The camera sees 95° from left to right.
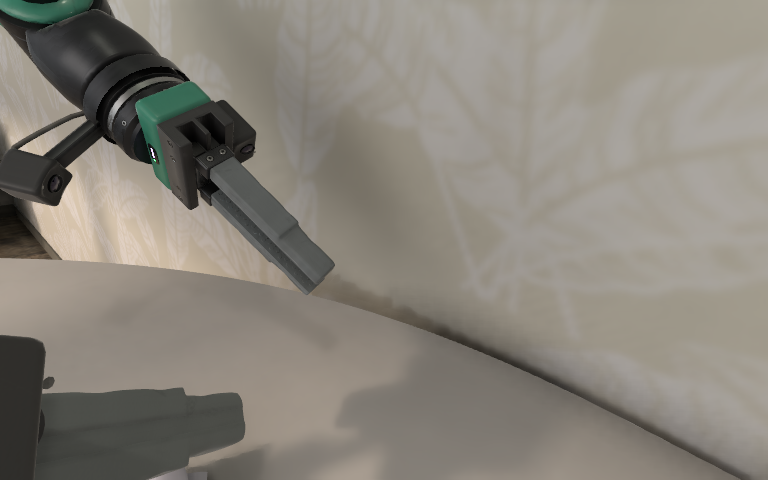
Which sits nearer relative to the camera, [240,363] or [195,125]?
[195,125]

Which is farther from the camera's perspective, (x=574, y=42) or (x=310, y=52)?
(x=310, y=52)

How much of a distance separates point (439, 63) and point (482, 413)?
0.272 m

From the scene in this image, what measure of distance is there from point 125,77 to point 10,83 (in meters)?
1.684

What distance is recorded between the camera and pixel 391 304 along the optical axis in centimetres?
39.2

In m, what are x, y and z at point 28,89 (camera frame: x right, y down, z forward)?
(-1.160, -0.491, 1.146)

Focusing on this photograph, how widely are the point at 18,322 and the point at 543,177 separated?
16.89 inches

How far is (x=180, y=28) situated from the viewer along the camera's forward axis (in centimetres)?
50.6

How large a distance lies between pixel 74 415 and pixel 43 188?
0.573 feet

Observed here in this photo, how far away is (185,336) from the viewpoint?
0.289 meters

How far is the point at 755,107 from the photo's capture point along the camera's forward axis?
187mm

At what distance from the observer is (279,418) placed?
0.230 metres

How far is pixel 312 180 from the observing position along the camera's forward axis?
1.371 ft

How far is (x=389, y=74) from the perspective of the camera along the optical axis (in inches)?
12.49

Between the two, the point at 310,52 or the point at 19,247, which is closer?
the point at 310,52

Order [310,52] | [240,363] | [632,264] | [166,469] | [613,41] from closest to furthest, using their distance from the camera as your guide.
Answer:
[166,469]
[613,41]
[632,264]
[240,363]
[310,52]

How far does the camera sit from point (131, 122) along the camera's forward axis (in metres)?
0.216

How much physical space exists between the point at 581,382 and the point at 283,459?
232 mm

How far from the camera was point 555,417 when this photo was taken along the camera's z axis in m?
0.255

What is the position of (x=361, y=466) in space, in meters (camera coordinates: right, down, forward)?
(-0.013, 0.134, 0.207)

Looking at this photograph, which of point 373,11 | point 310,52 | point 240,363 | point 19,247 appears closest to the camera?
point 240,363

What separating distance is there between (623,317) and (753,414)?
8.7 cm

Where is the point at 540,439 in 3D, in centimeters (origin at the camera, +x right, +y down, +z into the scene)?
(10.6, 13.5, 23.7)
